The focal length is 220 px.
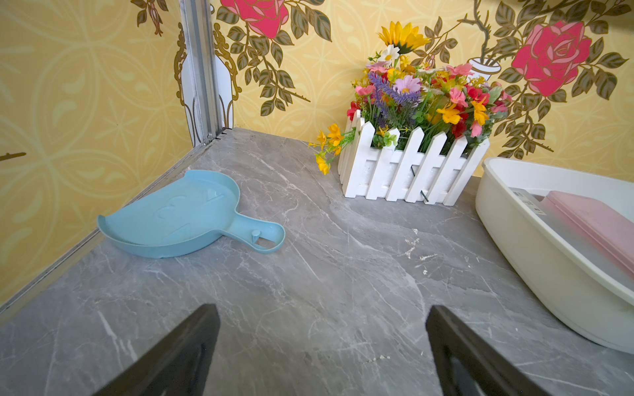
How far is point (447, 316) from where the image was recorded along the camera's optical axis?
0.276 feet

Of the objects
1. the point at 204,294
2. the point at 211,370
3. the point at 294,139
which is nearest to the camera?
the point at 211,370

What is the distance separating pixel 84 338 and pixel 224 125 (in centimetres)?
44.4

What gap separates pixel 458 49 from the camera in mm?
416

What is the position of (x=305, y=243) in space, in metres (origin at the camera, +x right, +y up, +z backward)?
(-0.017, -0.060, -0.278)

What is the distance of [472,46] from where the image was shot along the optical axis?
0.412 m

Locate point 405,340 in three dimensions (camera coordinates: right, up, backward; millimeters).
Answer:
(80, -129, -206)

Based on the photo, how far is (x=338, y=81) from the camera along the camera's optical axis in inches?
18.10

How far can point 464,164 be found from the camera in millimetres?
348

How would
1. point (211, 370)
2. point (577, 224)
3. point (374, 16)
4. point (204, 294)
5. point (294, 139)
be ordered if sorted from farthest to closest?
point (294, 139)
point (374, 16)
point (577, 224)
point (204, 294)
point (211, 370)

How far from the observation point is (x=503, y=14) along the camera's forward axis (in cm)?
38.5

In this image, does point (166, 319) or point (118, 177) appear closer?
point (166, 319)

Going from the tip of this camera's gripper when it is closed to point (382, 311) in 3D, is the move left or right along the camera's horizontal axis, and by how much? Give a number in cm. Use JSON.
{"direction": "right", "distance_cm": 6.4}

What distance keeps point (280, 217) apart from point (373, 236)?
129mm

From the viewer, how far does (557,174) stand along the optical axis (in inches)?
15.52

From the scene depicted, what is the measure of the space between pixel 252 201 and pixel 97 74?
23.1cm

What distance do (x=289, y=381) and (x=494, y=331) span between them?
8.22 inches

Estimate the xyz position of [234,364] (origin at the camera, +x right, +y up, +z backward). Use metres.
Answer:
(-0.066, -0.126, -0.173)

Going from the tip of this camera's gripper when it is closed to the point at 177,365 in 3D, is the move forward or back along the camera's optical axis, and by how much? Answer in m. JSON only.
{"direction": "back", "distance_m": 0.022}

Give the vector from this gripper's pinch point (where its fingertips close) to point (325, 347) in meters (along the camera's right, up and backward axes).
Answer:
(0.006, -0.076, -0.096)

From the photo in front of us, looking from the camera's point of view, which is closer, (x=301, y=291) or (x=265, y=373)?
(x=265, y=373)

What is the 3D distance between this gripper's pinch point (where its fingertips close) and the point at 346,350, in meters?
0.127

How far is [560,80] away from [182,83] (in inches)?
28.59

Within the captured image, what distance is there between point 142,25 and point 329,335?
17.70 inches

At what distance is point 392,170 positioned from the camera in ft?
1.135

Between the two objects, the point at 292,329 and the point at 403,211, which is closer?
the point at 292,329

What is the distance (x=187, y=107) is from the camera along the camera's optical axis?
1.470 ft
